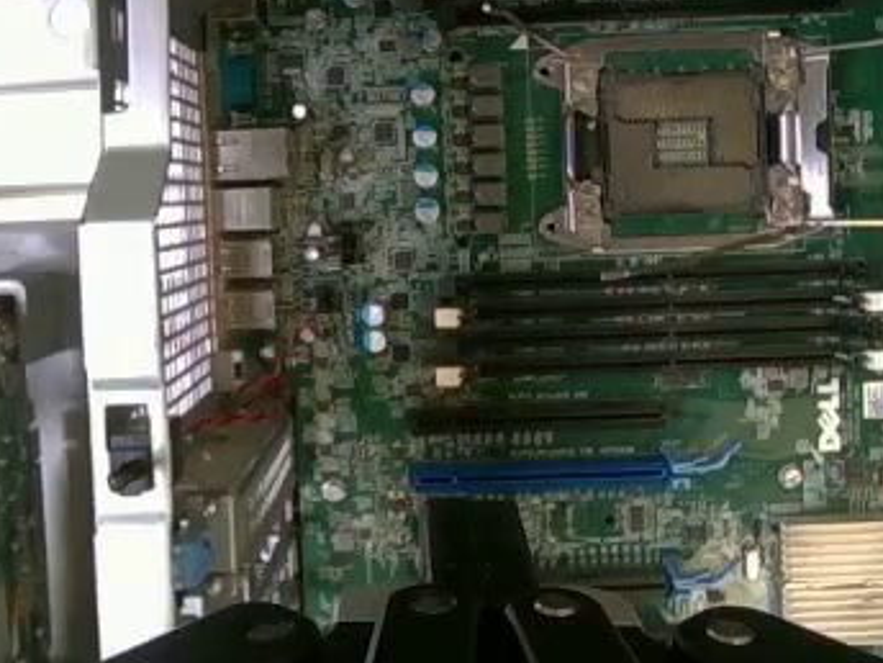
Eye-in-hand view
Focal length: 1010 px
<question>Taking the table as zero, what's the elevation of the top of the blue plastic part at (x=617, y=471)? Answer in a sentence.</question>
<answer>It reaches 1.7 cm.</answer>
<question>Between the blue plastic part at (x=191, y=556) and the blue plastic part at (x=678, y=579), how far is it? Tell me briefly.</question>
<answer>About 19.4 cm, straight-line.</answer>
